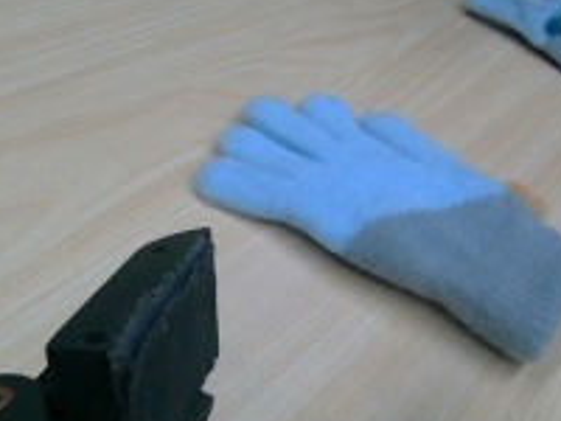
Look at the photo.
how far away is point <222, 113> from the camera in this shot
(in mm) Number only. 238
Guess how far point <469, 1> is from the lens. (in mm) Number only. 332
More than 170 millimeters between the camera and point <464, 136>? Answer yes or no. Yes.
